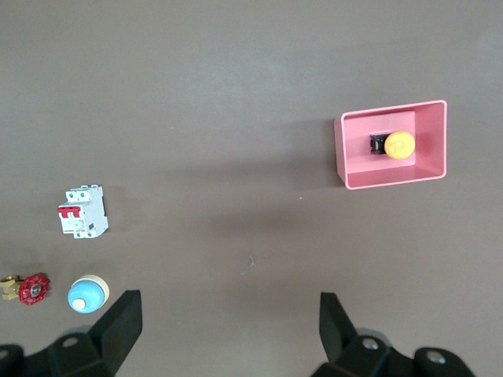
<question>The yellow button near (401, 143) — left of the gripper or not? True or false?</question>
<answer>false</answer>
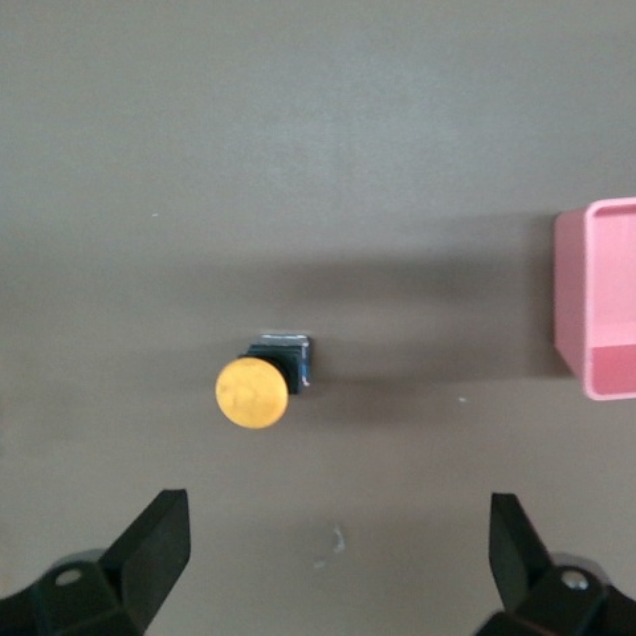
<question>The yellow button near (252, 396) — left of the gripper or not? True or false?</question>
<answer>true</answer>
